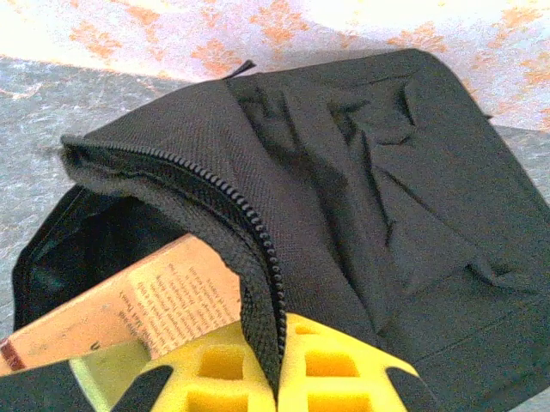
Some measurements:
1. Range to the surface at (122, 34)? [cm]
37.6 cm
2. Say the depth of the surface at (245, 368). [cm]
6.5 cm
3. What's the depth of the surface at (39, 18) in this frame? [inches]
14.6 in
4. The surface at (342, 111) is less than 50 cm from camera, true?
yep
